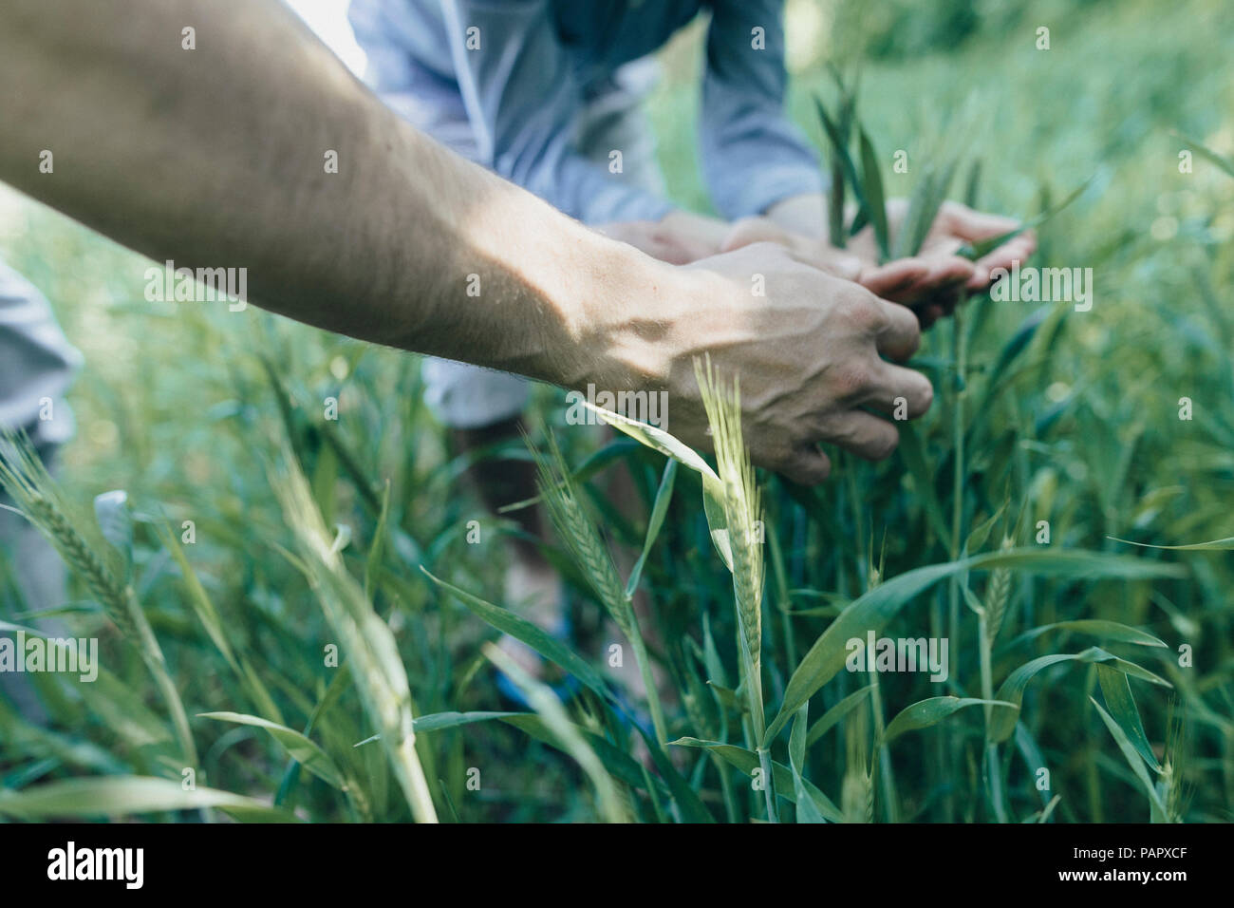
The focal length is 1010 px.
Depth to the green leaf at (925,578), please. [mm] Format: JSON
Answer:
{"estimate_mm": 486}
